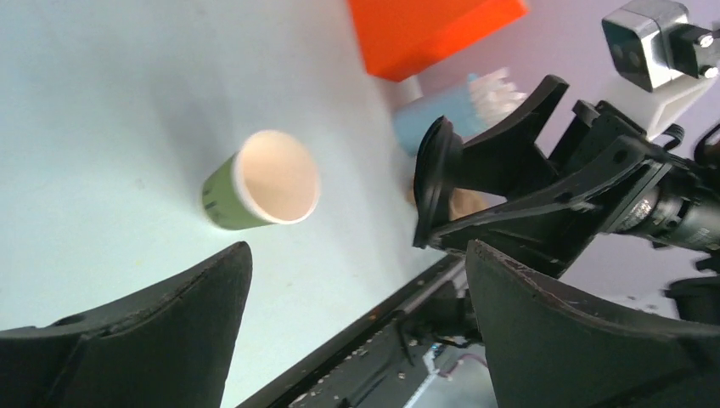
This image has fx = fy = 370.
| physical length of the cup at 273,201 (centimetres) | 11.6 |
| width of the cup at 273,201 in scene (centimetres) | 8.2 |
